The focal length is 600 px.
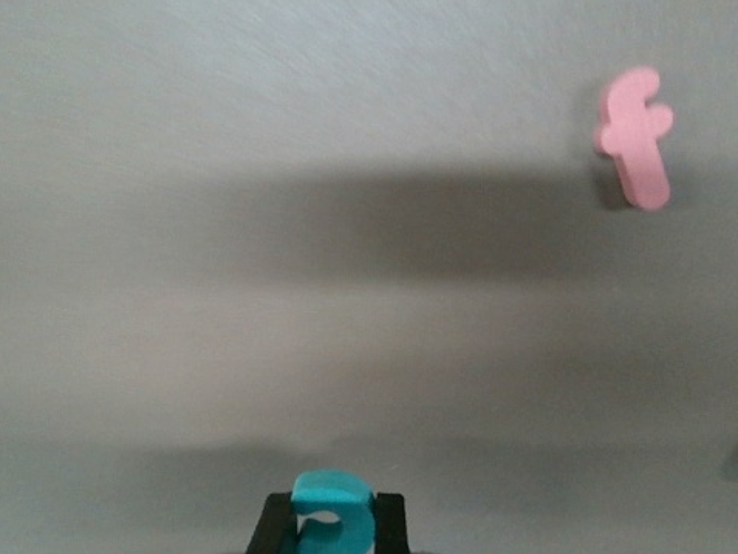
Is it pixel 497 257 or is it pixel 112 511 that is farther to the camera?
pixel 112 511

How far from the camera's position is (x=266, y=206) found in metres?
0.16

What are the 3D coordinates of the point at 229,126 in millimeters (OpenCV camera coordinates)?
(-36, -39, 156)

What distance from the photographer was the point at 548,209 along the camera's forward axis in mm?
155

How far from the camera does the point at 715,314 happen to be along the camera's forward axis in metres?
0.16

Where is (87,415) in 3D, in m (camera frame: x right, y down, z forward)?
(-0.087, 0.043, 0.183)

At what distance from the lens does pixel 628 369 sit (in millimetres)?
166

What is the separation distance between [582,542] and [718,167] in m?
0.12

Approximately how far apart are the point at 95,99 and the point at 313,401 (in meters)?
0.10

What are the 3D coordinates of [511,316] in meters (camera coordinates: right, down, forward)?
(0.039, 0.011, 0.164)

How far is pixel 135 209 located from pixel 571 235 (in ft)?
0.38

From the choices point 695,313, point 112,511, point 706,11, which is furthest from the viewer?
point 112,511

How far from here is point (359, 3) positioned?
145mm

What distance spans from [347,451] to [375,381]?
0.03 meters

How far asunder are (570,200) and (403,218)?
1.70 inches

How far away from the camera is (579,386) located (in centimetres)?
16.8

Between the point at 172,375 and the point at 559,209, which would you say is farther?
the point at 172,375

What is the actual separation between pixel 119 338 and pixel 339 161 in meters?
0.08

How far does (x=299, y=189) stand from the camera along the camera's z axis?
159mm

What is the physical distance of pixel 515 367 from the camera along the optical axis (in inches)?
6.62

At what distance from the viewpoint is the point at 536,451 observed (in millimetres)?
175

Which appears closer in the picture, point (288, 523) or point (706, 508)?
point (288, 523)

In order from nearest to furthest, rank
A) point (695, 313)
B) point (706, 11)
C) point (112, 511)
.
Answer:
point (706, 11) < point (695, 313) < point (112, 511)
